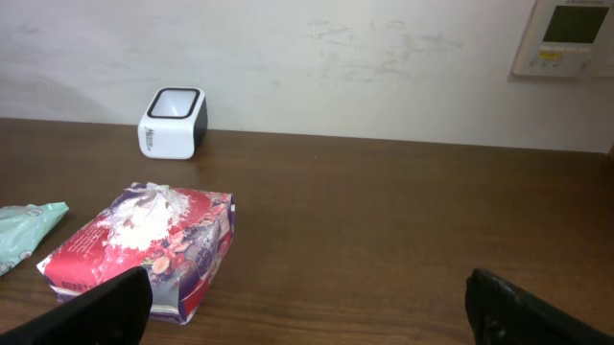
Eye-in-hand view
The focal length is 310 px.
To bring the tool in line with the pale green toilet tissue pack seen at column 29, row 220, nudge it left.
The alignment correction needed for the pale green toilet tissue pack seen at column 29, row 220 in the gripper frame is 29.3 cm to the left and 11.2 cm down.
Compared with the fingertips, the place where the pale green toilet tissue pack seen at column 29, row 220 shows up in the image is higher.
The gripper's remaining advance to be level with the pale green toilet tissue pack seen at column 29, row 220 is 20.2 cm.
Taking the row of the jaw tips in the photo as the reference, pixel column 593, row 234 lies above it.
